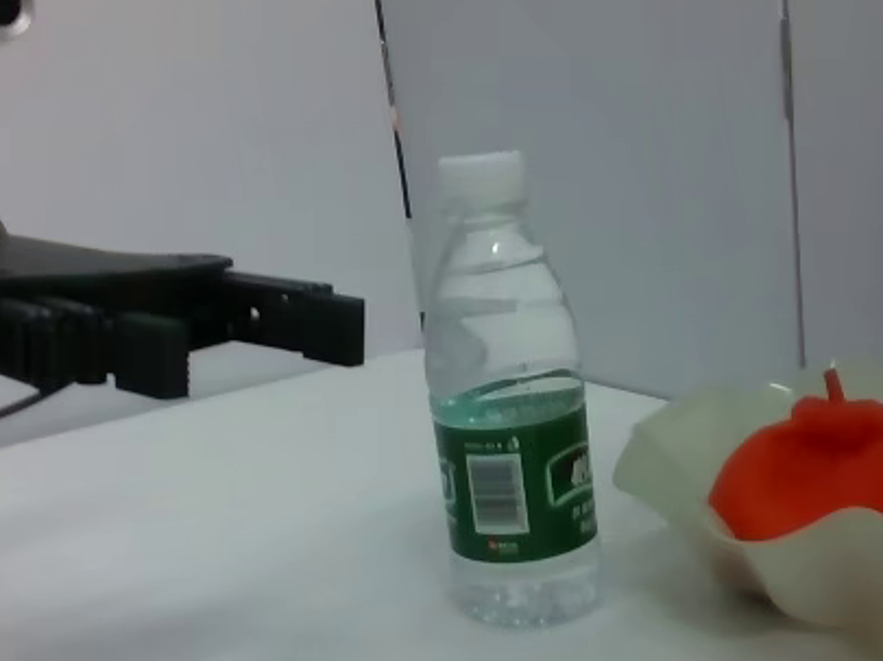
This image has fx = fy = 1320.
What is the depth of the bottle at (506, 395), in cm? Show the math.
Physical size ~ 17.6 cm
Endpoints: (478, 157), (535, 627)
Apparent size = sqrt((535 - 478)**2 + (627 - 157)**2) = 473 px
Depth = focal length * physical size / apparent size = 1320 * 17.6 / 473 = 49.1 cm
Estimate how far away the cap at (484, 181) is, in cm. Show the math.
Physical size ~ 3.0 cm
Endpoints: (441, 186), (523, 178)
Apparent size = sqrt((523 - 441)**2 + (186 - 178)**2) = 82 px
Depth = focal length * physical size / apparent size = 1320 * 3.0 / 82 = 48.3 cm
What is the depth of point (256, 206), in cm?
94.2
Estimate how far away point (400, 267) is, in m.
1.009
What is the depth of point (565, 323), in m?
0.489
